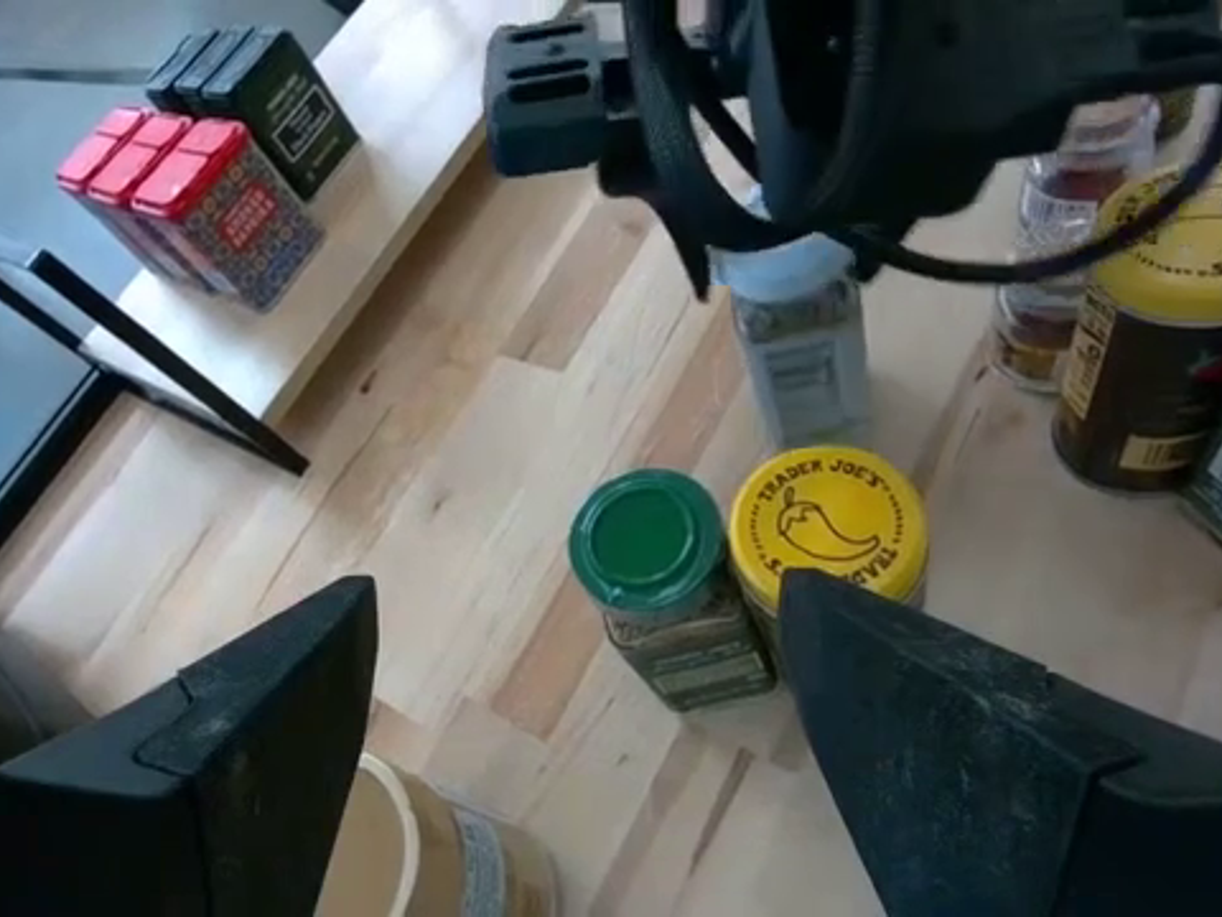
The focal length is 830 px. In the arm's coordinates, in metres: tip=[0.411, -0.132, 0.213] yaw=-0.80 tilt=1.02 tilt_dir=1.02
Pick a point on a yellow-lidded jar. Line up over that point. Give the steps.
Yellow-lidded jar: at (828, 513)
Going straight down, the gripper lands at: (767, 875)
Gap right in the picture ≈ 0.041 m
Gap up in the picture ≈ 0.066 m
Picture right, in the arm's axes = (cos(yaw), sin(yaw)) = (cos(-0.80), sin(-0.80)) = (0.697, -0.717)
Picture up, in the arm's axes = (-sin(yaw), cos(yaw)) = (0.717, 0.697)
Move = gap right * picture right + gap up * picture up = 0.041 * (0.697, -0.717) + 0.066 * (0.717, 0.697) = (0.076, 0.017) m
Goal = tip + move = (0.411, -0.132) + (0.076, 0.017) = (0.487, -0.115) m
Length of the move = sqrt(0.076^2 + 0.017^2) = 0.078 m
Lined up to begin with (within 0.02 m)? 0.078 >= 0.02, so no
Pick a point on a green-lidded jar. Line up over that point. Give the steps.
Green-lidded jar: at (647, 531)
Going straight down, the gripper lands at: (767, 875)
Gap right in the picture ≈ -0.006 m
Gap up in the picture ≈ 0.073 m
Picture right, in the arm's axes = (cos(yaw), sin(yaw)) = (cos(-0.80), sin(-0.80)) = (0.697, -0.717)
Picture up, in the arm's axes = (-sin(yaw), cos(yaw)) = (0.717, 0.697)
Move = gap right * picture right + gap up * picture up = -0.006 * (0.697, -0.717) + 0.073 * (0.717, 0.697) = (0.048, 0.055) m
Goal = tip + move = (0.411, -0.132) + (0.048, 0.055) = (0.459, -0.077) m
Length of the move = sqrt(0.048^2 + 0.055^2) = 0.073 m
Lined up to begin with (within 0.02 m)? 0.073 >= 0.02, so no
